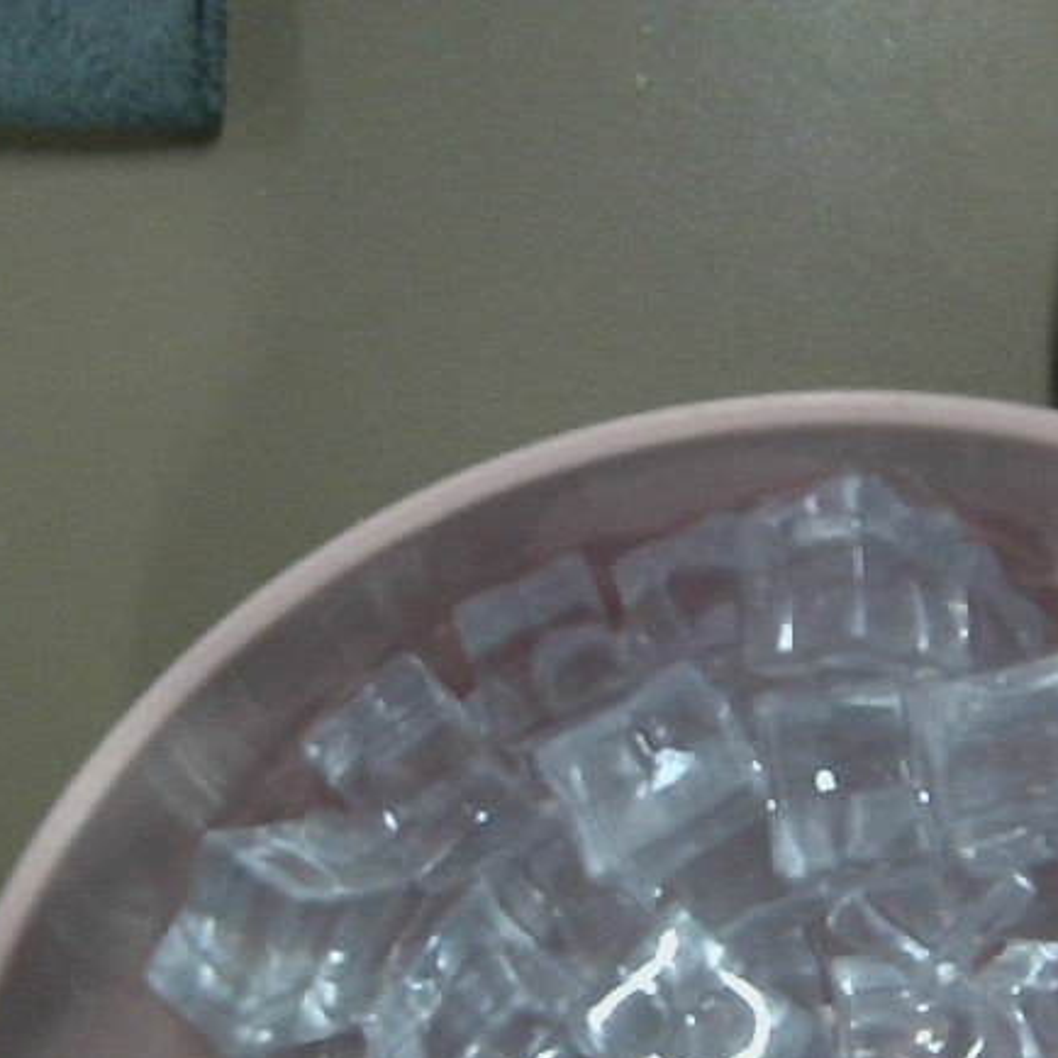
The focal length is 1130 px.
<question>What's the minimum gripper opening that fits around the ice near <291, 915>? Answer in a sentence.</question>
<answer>The ice near <291, 915> has a width of 0.029 m.</answer>
